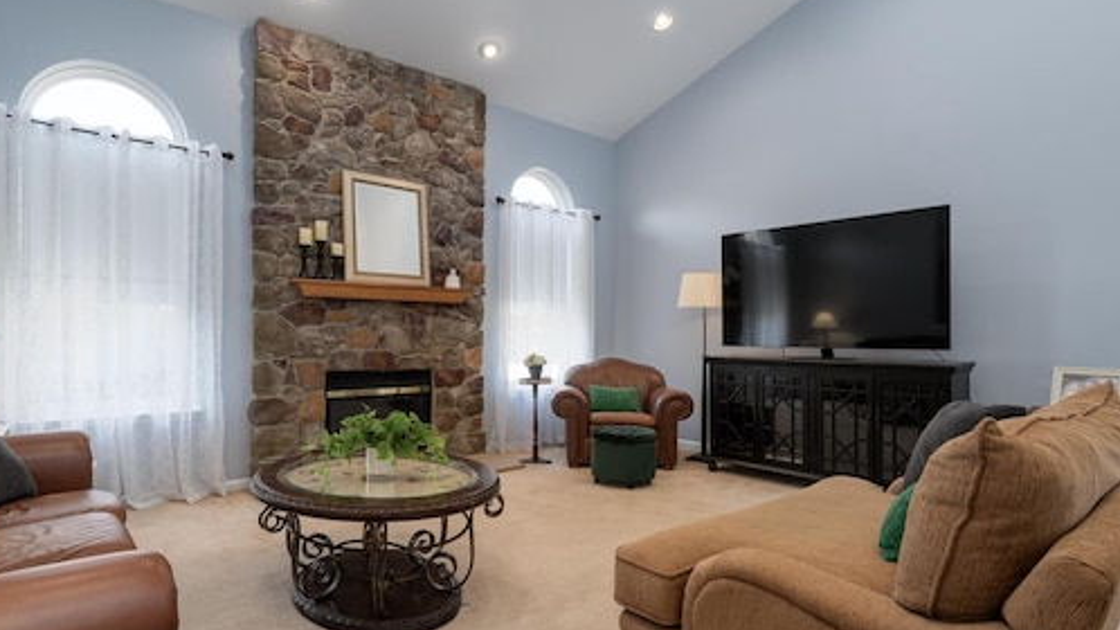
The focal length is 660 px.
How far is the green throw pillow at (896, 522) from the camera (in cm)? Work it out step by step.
Edge pixels: (906, 485), (888, 562)
True span ~ 21.1 cm
Span in the image = sqrt((906 - 888)**2 + (562 - 485)**2) = 79 px
Depth = focal length * true span / span in the image = 660 * 21.1 / 79 = 176.3 cm
